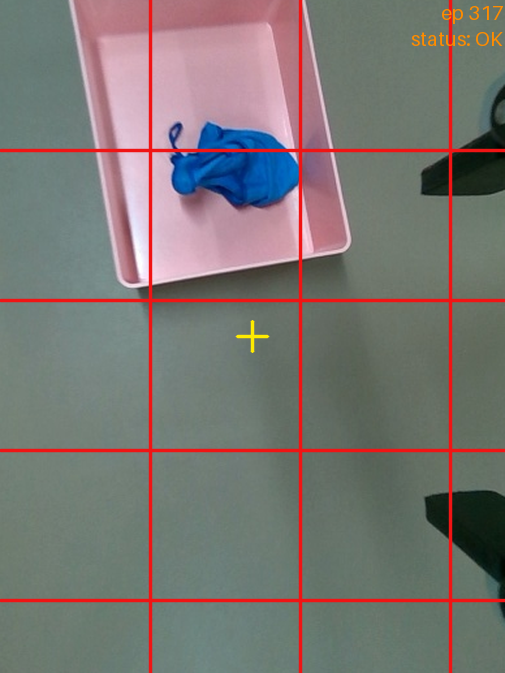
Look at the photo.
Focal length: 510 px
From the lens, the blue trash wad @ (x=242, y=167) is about 56 cm away.
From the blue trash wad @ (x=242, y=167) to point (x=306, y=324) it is 20 cm.
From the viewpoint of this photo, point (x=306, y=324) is 61 cm away.
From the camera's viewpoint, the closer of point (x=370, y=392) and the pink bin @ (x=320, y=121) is the pink bin @ (x=320, y=121).
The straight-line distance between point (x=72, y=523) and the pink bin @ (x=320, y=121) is 52 cm.
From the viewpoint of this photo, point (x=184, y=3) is 54 cm away.
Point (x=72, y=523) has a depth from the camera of 57 cm.
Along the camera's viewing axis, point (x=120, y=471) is 57 cm out.
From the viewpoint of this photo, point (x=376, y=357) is 62 cm away.
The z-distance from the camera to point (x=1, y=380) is 55 cm.
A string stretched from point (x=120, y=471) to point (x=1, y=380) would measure 16 cm.
